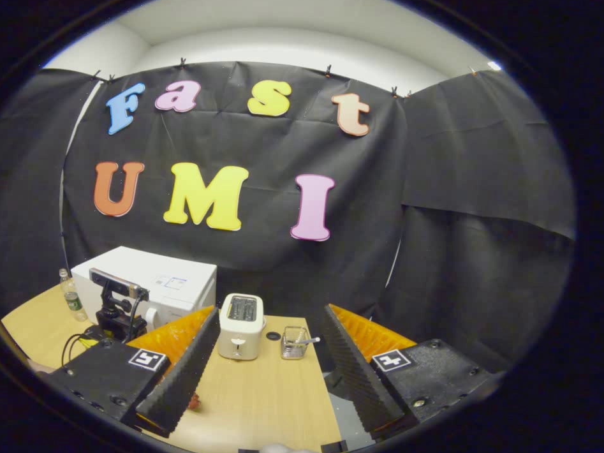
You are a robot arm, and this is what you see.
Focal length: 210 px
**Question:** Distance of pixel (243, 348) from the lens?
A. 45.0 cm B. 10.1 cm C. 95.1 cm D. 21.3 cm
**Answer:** A.

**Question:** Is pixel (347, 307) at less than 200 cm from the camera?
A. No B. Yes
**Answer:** B.

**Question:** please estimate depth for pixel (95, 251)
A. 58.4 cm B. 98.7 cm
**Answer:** A.

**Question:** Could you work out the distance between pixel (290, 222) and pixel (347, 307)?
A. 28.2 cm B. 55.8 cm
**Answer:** B.

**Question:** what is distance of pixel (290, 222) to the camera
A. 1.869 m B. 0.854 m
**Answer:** B.

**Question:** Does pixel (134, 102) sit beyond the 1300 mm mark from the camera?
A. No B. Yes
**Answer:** A.

